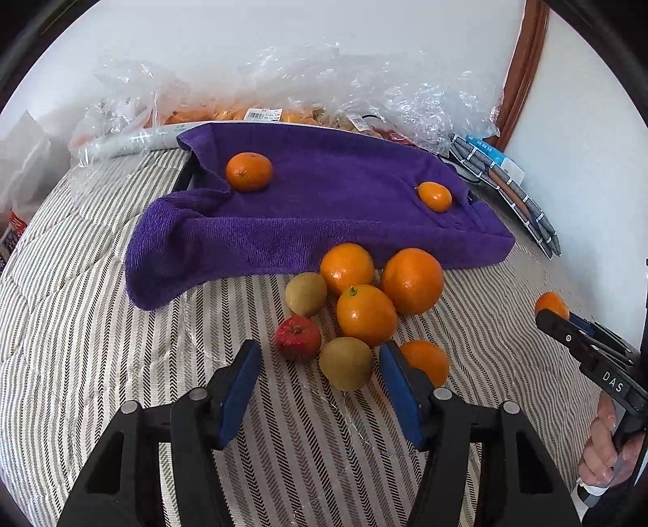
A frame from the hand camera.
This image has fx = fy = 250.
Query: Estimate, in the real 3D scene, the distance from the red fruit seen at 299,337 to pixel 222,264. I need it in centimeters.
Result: Around 6.6cm.
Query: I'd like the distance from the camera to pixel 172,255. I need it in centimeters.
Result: 11.9cm, roughly.
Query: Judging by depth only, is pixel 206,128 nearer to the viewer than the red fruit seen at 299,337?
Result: no
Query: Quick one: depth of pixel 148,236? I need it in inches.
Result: Close to 4.2in.
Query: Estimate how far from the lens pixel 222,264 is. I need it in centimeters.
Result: That's 14.2cm.
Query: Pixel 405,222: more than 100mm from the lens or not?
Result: yes
